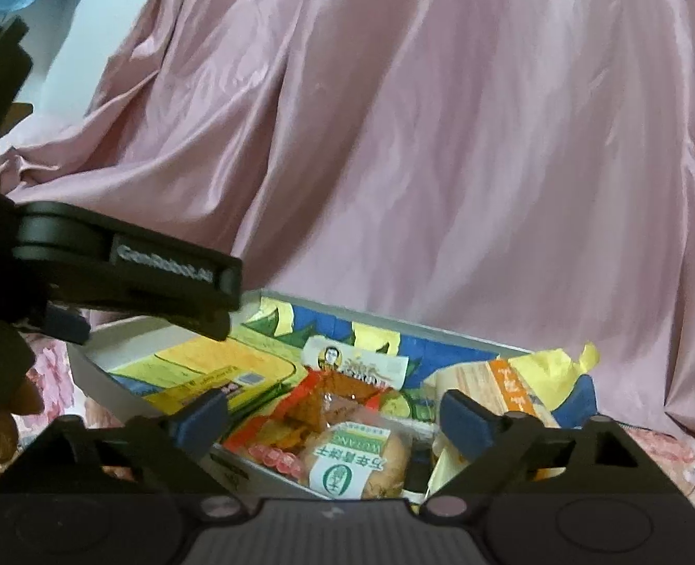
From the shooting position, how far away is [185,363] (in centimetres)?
29.3

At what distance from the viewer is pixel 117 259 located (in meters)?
0.116

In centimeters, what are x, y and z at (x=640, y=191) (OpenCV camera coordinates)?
(34.1, -11.0, 34.4)

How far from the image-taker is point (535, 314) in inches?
16.35

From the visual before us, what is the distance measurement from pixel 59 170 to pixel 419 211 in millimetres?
504

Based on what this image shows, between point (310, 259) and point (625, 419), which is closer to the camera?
point (625, 419)

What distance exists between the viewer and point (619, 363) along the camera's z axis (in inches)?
15.72

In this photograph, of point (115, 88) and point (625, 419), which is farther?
point (115, 88)

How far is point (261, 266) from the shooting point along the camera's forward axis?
0.490 metres

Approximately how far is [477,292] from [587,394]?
210mm

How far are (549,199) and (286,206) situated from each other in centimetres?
30.9

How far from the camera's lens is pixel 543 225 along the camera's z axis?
38.2 cm

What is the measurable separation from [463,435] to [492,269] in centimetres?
32.7

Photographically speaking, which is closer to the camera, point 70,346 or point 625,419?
point 70,346

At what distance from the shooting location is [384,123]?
480mm

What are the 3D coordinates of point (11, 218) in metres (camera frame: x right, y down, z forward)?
(-0.123, -0.026, 0.100)

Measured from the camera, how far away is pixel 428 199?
44.0 cm

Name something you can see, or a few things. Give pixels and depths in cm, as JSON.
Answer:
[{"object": "orange-striped packet", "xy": [501, 387], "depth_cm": 18.0}, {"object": "box", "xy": [131, 351], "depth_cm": 28.0}, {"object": "white packet", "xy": [355, 361], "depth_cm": 28.6}, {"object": "green-labelled bun packet", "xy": [355, 460], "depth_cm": 15.3}]
